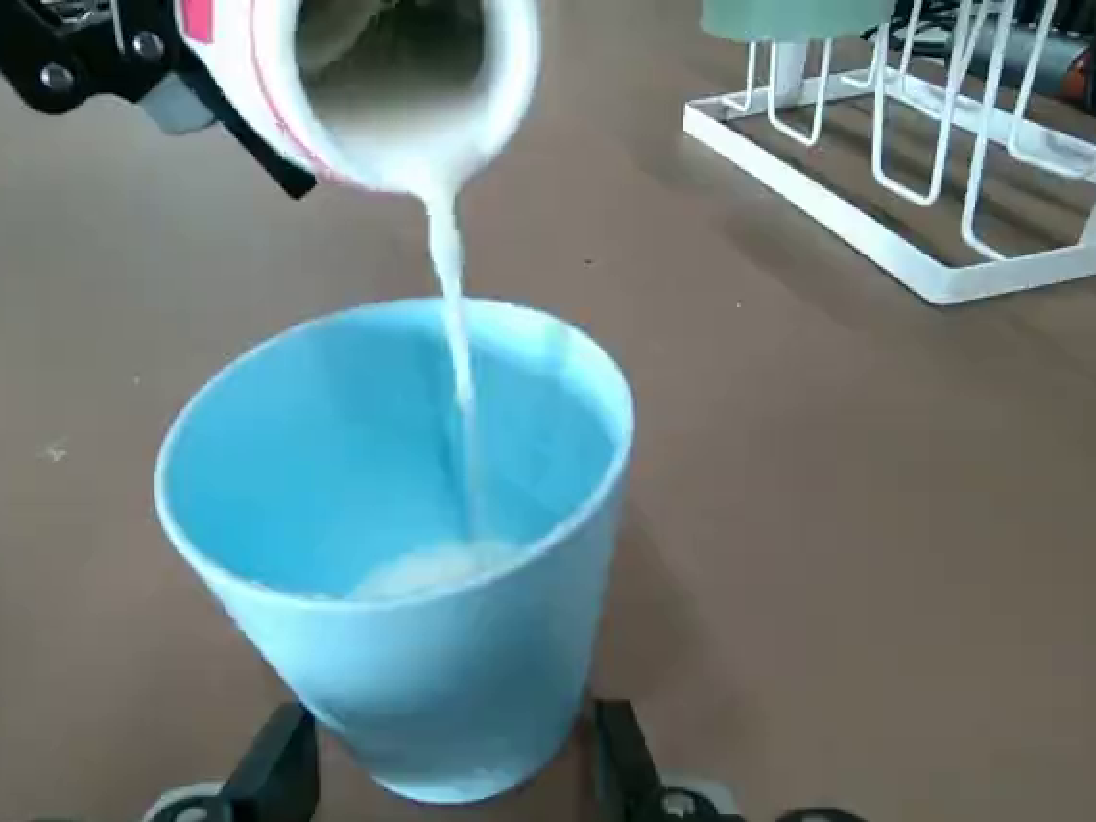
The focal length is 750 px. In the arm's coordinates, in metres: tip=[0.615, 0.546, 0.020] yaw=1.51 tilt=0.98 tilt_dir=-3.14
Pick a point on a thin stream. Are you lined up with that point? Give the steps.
Thin stream: pixel (461, 362)
Going straight down, the gripper lands at: (469, 757)
Gap right in the image ≈ 0.008 m
Gap up in the image ≈ 0.037 m
Image right, in the arm's axes = (cos(yaw), sin(yaw)) = (cos(1.51), sin(1.51)) = (0.061, 0.998)
Image up, in the arm's axes = (-sin(yaw), cos(yaw)) = (-0.998, 0.061)
Move = gap right × image right + gap up × image up = 0.008 × (0.061, 0.998) + 0.037 × (-0.998, 0.061) = (-0.036, 0.010) m
Target = tip + move = (0.615, 0.546) + (-0.036, 0.010) = (0.579, 0.556) m
Distance to move = √((-0.036)² + 0.010²) = 0.037 m
Lined up (within 0.02 m)? 0.037 ≥ 0.02, so no
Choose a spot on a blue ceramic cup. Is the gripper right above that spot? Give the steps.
Blue ceramic cup: pixel (400, 548)
Going straight down, the gripper lands at: (469, 757)
Gap right in the image ≈ -0.013 m
Gap up in the image ≈ 0.037 m
Image right, in the arm's axes = (cos(yaw), sin(yaw)) = (cos(1.51), sin(1.51)) = (0.061, 0.998)
Image up, in the arm's axes = (-sin(yaw), cos(yaw)) = (-0.998, 0.061)
Move = gap right × image right + gap up × image up = -0.013 × (0.061, 0.998) + 0.037 × (-0.998, 0.061) = (-0.038, -0.011) m
Target = tip + move = (0.615, 0.546) + (-0.038, -0.011) = (0.577, 0.535) m
Distance to move = √((-0.038)² + (-0.011)²) = 0.040 m
Lined up (within 0.02 m)? 0.040 ≥ 0.02, so no
